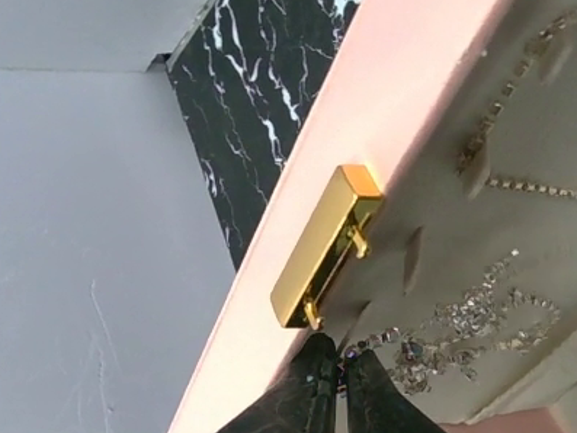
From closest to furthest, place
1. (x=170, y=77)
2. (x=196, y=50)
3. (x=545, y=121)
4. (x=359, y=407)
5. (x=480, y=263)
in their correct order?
(x=359, y=407), (x=545, y=121), (x=480, y=263), (x=196, y=50), (x=170, y=77)

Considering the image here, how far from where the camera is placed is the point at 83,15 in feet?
1.93

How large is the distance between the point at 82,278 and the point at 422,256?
0.50m

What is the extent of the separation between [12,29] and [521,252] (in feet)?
1.79

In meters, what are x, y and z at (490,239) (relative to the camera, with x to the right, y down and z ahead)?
(0.046, 0.005, 0.141)

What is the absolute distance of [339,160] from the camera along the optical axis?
109 mm

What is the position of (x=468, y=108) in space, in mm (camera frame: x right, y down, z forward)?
(30, -18, 105)

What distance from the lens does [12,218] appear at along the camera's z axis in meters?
0.57

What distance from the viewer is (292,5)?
49.1cm

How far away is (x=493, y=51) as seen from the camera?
0.10 m

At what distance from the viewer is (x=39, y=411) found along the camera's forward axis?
51.7cm

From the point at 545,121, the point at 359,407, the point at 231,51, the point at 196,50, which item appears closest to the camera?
the point at 359,407

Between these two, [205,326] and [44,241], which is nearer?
[44,241]

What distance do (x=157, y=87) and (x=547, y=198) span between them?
61.9 centimetres

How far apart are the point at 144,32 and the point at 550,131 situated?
57.1 centimetres

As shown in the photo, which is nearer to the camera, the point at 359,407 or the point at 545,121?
the point at 359,407

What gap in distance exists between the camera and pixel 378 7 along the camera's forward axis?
0.335 ft

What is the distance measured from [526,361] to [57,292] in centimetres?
46.0

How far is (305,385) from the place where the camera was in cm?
10.6

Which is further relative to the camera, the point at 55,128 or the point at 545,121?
the point at 55,128

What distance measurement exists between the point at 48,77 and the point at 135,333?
0.874ft

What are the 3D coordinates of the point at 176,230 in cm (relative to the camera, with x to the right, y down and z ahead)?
(-11.0, 1.5, 64.4)

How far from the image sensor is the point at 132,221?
630 mm
